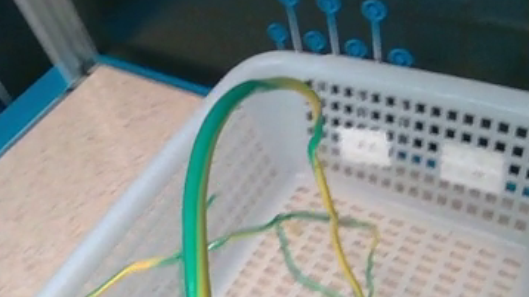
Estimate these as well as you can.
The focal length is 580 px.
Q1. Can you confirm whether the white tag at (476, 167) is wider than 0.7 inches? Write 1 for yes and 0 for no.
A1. 1

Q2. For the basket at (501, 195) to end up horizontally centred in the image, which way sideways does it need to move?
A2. left

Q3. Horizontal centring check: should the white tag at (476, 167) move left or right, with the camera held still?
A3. left

